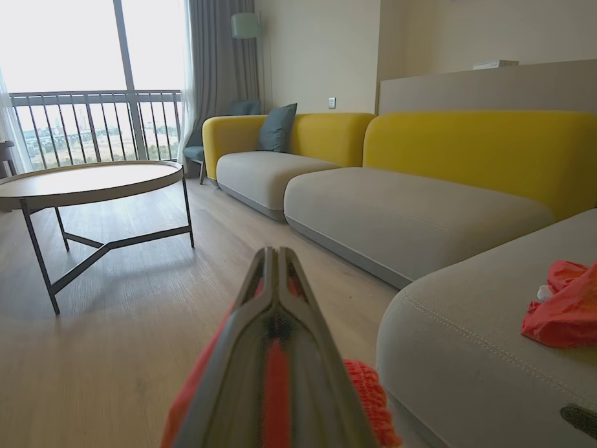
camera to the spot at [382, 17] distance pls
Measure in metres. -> 2.07 m from the camera.
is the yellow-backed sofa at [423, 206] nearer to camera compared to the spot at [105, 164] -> Yes
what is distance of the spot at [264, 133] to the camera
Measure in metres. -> Roughly 2.75 m from the viewpoint.
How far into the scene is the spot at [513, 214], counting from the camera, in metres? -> I'd say 1.04 m.
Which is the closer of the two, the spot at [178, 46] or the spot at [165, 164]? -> The spot at [165, 164] is closer.
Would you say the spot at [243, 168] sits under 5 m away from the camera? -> Yes
